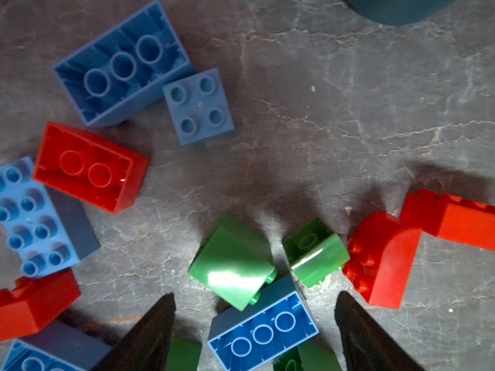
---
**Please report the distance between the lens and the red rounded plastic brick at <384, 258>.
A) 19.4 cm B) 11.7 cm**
B

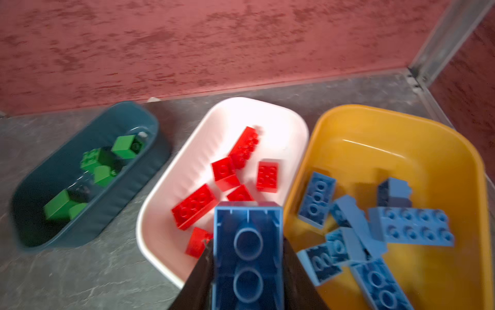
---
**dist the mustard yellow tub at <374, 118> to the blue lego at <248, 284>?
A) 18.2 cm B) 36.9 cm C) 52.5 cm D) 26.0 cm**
D

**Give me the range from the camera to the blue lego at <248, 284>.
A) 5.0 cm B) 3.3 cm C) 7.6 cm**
C

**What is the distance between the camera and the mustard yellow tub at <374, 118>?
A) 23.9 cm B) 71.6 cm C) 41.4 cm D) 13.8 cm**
A

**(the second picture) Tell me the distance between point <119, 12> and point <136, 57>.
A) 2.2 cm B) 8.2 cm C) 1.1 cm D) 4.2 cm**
B

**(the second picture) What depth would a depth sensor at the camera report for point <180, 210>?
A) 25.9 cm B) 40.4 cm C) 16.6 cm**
A

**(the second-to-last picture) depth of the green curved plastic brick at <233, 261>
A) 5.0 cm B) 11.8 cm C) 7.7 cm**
B

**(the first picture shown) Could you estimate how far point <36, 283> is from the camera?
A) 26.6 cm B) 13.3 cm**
B

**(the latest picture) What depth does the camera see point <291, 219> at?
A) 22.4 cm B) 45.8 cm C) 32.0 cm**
A

